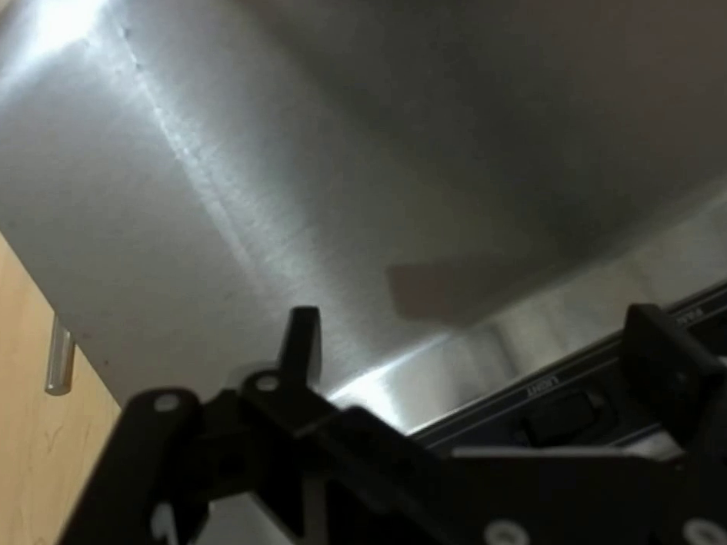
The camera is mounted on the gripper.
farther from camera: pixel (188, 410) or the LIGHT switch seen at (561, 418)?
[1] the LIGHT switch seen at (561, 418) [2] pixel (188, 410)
1
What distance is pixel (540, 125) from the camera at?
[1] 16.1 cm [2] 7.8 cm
1
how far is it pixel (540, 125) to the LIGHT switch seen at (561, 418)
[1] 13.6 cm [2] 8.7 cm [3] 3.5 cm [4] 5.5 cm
2
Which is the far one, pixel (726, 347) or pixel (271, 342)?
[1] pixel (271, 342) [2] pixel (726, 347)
1
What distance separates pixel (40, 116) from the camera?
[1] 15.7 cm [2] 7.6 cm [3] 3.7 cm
1
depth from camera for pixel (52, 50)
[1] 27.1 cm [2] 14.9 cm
2
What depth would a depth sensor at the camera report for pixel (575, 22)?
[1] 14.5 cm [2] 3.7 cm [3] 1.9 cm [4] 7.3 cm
1
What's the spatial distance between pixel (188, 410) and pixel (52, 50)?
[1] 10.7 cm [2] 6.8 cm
1
